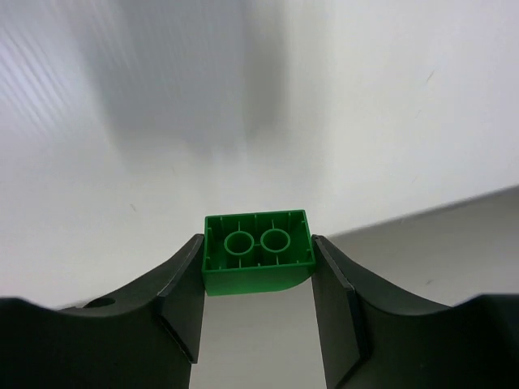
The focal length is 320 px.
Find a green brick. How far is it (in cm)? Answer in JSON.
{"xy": [256, 253], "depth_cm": 13.9}
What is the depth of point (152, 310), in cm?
7.4
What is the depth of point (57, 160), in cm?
17.9
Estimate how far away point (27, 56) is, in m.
0.14
